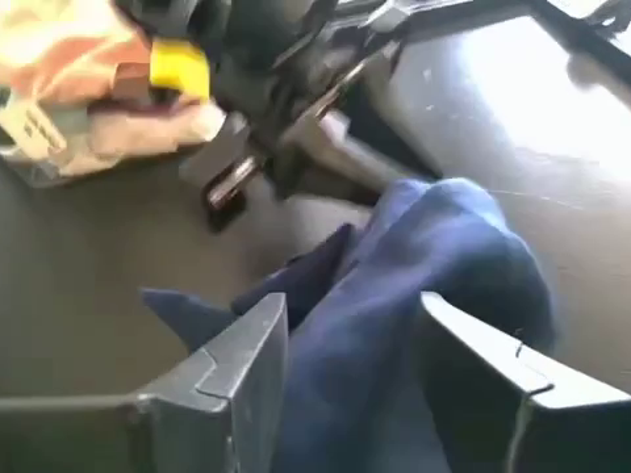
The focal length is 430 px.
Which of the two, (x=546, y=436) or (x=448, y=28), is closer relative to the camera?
(x=546, y=436)

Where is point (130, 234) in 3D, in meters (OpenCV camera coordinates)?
(-0.162, -0.002, 0.373)

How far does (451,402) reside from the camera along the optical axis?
0.267ft

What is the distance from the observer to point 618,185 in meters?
0.356

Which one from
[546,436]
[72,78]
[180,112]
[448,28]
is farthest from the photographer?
[448,28]

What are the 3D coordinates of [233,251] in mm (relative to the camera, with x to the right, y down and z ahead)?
(-67, 12, 351)

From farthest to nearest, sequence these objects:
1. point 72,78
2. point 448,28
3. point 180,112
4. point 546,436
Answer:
point 448,28
point 180,112
point 72,78
point 546,436

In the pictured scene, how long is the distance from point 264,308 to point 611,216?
0.348 metres

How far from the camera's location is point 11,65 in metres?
0.335

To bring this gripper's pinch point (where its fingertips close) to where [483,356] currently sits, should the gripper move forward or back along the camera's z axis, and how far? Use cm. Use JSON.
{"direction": "back", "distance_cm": 3.9}

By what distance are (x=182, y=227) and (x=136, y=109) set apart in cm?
11.8

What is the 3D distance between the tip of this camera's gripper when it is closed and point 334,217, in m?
0.256

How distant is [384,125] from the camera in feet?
0.815

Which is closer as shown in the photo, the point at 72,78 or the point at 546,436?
the point at 546,436

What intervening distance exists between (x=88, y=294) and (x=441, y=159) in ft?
1.063

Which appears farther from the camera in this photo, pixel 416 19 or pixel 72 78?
pixel 416 19

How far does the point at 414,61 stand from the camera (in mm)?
502

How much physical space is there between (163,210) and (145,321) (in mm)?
112

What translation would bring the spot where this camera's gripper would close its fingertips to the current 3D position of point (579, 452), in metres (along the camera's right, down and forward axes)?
(0.021, 0.006, -0.061)

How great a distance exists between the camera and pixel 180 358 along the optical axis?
296mm

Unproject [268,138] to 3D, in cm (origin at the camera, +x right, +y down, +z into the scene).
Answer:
(-2.4, -5.1, 22.1)

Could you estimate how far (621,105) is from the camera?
41.9 cm

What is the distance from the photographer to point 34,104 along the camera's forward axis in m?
0.340

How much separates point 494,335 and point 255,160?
0.170m

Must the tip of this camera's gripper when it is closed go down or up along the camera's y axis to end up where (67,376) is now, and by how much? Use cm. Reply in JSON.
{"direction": "down", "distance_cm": 7.9}

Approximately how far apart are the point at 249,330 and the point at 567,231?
327 mm

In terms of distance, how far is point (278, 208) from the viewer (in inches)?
14.79
